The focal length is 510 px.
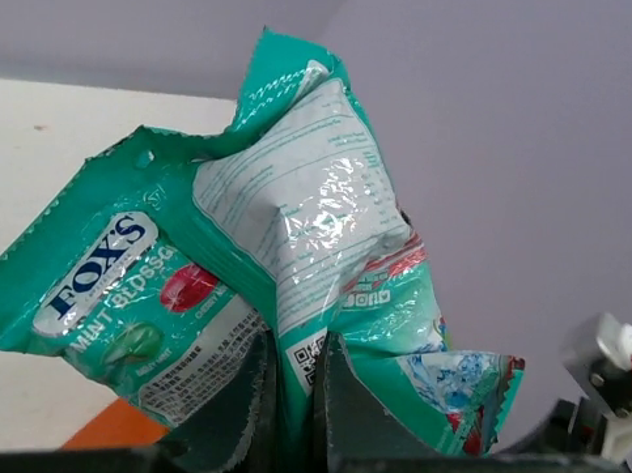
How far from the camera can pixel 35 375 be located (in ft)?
1.49

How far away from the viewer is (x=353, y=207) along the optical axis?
0.12 m

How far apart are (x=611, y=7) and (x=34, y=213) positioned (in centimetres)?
64.2

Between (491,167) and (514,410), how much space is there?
332 millimetres

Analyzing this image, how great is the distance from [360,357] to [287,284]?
3.1 cm

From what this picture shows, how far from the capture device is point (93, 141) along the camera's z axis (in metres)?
0.62

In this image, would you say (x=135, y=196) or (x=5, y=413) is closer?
(x=135, y=196)

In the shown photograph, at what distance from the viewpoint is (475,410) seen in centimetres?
12.5

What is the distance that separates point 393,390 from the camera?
125mm

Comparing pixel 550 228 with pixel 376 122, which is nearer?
pixel 550 228

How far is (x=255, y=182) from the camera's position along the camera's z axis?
11.8 centimetres

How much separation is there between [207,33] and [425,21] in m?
0.30

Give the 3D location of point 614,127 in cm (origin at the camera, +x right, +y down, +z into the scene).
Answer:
(32.9, -12.0, 54.9)

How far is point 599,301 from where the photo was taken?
58.4cm

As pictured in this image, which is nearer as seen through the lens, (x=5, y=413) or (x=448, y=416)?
(x=448, y=416)

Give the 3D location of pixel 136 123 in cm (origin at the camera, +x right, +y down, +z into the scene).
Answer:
(-23.1, -14.6, 67.2)

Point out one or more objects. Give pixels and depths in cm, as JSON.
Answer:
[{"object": "crumpled packet", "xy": [281, 225], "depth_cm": 11.5}]

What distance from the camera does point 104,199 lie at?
0.460 feet
